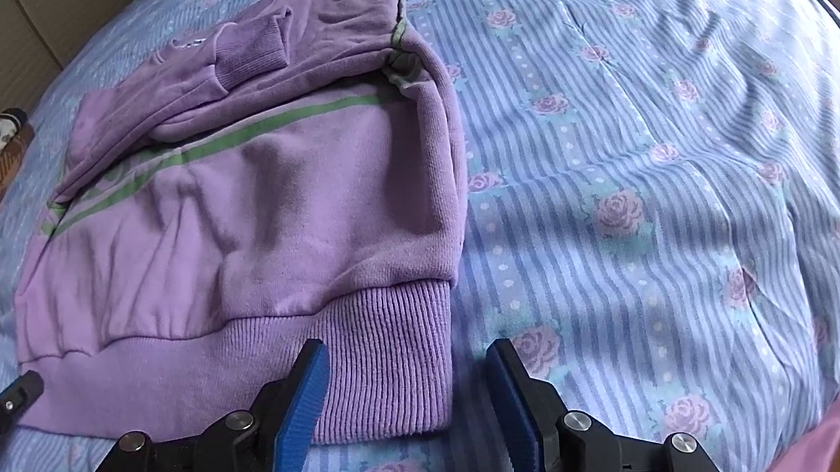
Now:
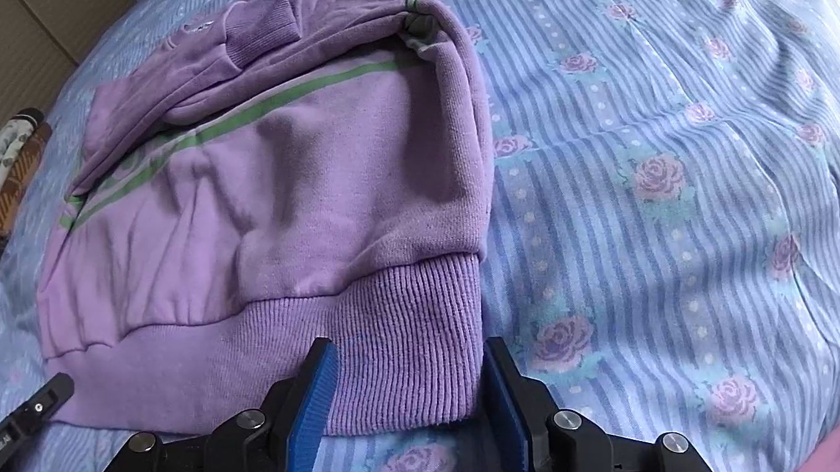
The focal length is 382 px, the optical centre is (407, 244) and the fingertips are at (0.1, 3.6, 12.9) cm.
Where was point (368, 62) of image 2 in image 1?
[352, 94]
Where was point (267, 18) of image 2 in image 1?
[257, 42]
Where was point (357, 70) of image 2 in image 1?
[341, 102]
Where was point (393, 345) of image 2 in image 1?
[367, 360]
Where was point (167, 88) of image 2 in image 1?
[155, 104]
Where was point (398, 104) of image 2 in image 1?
[379, 138]
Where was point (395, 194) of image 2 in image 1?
[374, 223]
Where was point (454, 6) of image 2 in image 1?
[436, 43]
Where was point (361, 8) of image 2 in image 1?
[348, 41]
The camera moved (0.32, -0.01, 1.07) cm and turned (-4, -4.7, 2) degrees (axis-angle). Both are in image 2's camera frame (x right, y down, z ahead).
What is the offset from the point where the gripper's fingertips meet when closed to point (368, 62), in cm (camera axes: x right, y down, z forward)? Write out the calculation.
In image 1: (352, 94)
Lens distortion: small
With the camera's turn undone = (352, 94) rotated by (4, 4.7, -2) degrees = (377, 65)
Disparity in x = 377 − 368 = 9 px, too small to triangulate
Estimated depth ≈ 19.2 cm
Right of the camera ≈ -2.1 cm
Down from the camera ≈ -10.0 cm
From the fingertips = (right, down, depth) − fingertips = (-2.1, -10.0, 19.2) − (0.1, 3.6, 12.9) = (-2.2, -13.6, 6.3) cm
Between the fingers? no
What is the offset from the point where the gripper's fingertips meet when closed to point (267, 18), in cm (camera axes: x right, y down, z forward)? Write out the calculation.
In image 1: (257, 42)
Lens distortion: too large to triangulate
Estimated depth ≈ 22.3 cm
Right of the camera ≈ -9.9 cm
Down from the camera ≈ -16.0 cm
From the fingertips = (right, down, depth) − fingertips = (-9.9, -16.0, 22.3) − (0.1, 3.6, 12.9) = (-10.0, -19.6, 9.4) cm
Between the fingers? no
